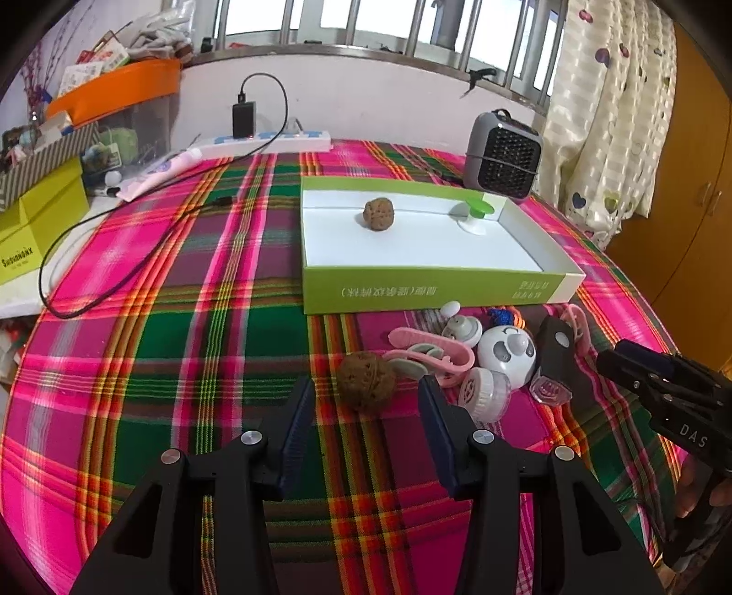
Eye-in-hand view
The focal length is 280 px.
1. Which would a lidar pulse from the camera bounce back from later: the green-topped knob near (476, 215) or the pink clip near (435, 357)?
the green-topped knob
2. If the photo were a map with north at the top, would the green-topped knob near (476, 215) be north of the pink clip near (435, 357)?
yes
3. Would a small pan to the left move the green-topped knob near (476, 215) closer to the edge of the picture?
yes
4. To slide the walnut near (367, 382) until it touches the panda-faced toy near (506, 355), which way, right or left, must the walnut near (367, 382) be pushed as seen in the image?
right
